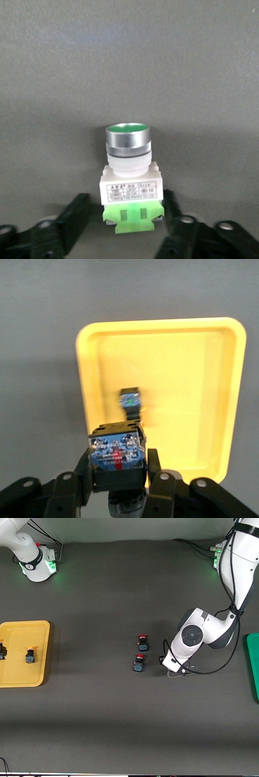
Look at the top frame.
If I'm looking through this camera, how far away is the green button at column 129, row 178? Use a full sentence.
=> The camera is separated from the green button at column 129, row 178 by 12.5cm.
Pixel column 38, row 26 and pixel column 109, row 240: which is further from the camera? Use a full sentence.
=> Comparing pixel column 38, row 26 with pixel column 109, row 240, the object at greater depth is pixel column 109, row 240.
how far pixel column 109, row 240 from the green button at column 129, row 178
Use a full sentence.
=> The direct distance between pixel column 109, row 240 and the green button at column 129, row 178 works out to 7.0cm.
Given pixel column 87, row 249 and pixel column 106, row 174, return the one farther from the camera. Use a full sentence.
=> Of pixel column 87, row 249 and pixel column 106, row 174, the camera is farther from pixel column 87, row 249.
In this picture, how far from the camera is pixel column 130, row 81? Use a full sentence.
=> Relative to the camera, pixel column 130, row 81 sits at a depth of 13.9cm.
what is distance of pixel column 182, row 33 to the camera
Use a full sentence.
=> Pixel column 182, row 33 has a depth from the camera of 13.4cm.
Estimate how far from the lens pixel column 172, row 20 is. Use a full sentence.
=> Measured from the camera, pixel column 172, row 20 is 13.2cm away.
